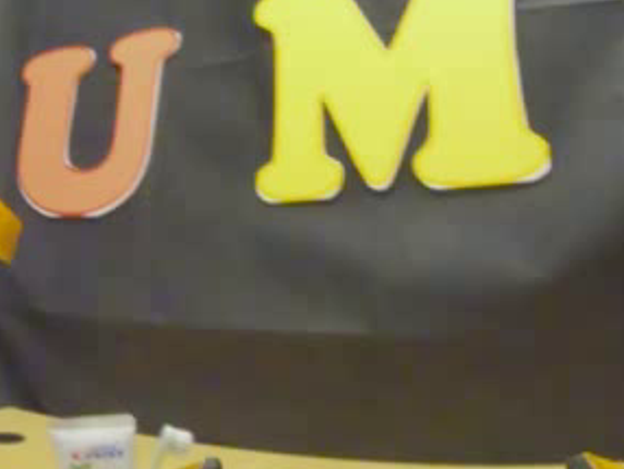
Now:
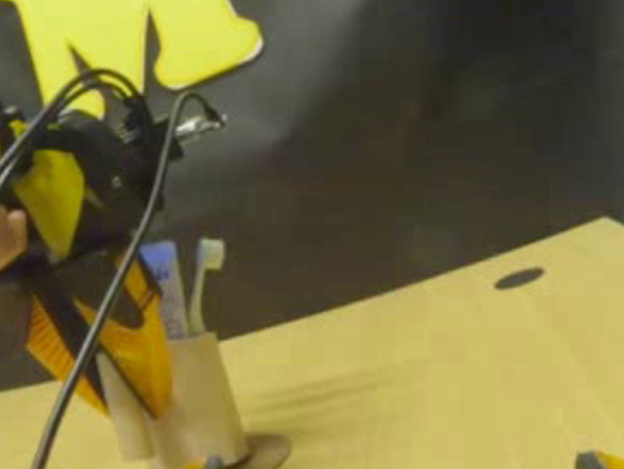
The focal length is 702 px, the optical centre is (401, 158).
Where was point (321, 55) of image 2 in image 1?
[612, 199]
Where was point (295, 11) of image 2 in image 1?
[596, 141]
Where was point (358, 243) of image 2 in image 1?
[579, 414]
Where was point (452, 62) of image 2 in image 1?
out of view
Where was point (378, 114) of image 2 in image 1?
out of view
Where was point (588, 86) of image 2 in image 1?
out of view
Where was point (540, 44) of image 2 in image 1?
out of view
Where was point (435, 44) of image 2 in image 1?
out of view
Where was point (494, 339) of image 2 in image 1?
out of view
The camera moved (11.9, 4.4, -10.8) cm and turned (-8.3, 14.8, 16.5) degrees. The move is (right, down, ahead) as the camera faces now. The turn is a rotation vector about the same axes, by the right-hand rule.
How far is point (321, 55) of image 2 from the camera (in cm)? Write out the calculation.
Same point in image 1: (612, 199)
Lens distortion: too large to triangulate
Estimated depth ≈ 81.1 cm
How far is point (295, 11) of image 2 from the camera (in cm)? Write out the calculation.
Same point in image 1: (596, 141)
Lens distortion: too large to triangulate
Estimated depth ≈ 81.6 cm
